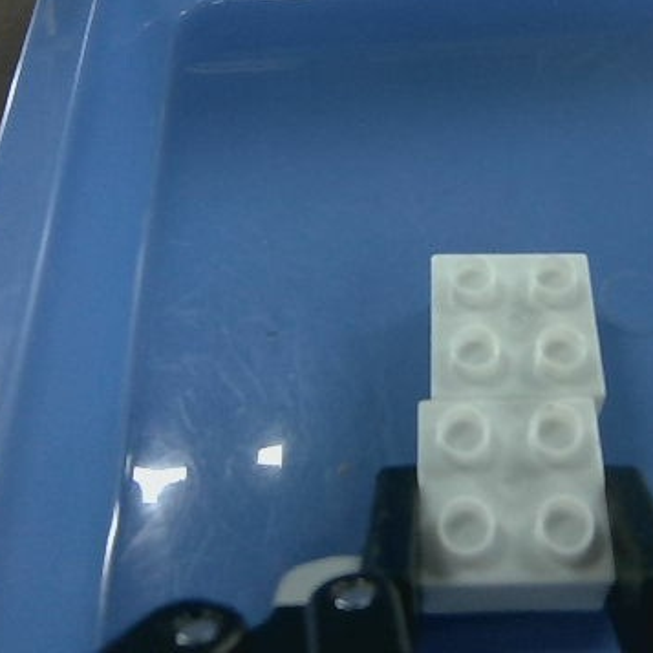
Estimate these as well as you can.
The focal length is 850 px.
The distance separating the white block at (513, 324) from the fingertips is 1.4 in.
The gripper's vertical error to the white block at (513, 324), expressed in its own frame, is 1.4 in up.
